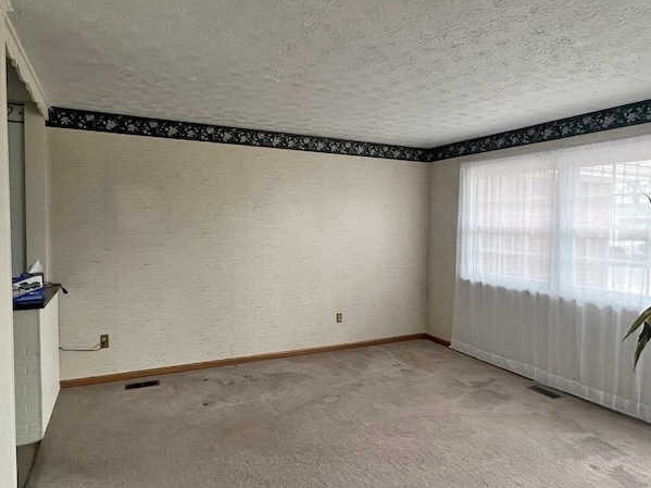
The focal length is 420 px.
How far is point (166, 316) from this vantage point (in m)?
3.73

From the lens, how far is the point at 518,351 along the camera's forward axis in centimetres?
390

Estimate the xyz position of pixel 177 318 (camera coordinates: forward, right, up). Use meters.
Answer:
(3.78, -1.35, -0.68)

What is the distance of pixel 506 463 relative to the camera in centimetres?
240

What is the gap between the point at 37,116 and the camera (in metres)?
3.19

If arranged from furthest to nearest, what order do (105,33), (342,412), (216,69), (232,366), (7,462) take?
(232,366) > (342,412) > (216,69) > (105,33) > (7,462)

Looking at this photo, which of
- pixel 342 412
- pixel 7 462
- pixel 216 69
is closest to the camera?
pixel 7 462

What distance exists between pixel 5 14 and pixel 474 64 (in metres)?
2.27

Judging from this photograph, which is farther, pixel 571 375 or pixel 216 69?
pixel 571 375

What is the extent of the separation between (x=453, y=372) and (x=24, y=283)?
11.4 feet

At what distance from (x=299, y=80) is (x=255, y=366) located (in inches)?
103

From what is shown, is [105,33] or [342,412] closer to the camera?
[105,33]

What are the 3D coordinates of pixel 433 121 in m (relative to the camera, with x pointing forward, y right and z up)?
(3.61, 0.93, 1.06)

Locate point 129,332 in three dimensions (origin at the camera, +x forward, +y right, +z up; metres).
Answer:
(3.61, -1.70, -0.77)

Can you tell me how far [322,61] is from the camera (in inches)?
90.4

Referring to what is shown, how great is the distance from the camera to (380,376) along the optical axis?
12.3ft

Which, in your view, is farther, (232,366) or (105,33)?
(232,366)

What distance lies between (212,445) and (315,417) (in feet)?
2.40

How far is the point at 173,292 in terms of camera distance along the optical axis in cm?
375

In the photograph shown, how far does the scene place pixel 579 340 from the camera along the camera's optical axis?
3.38 metres

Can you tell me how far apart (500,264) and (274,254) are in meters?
2.23

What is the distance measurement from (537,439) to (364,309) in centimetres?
228

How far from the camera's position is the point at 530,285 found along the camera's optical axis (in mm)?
3802
